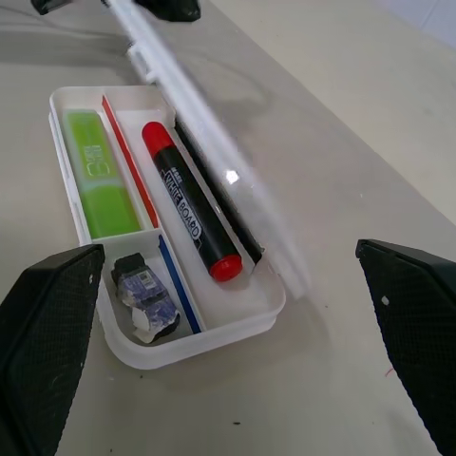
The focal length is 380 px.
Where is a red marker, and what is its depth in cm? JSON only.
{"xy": [220, 256], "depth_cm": 19.0}
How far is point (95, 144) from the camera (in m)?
0.23
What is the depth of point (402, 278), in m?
0.08
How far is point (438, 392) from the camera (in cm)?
6.9
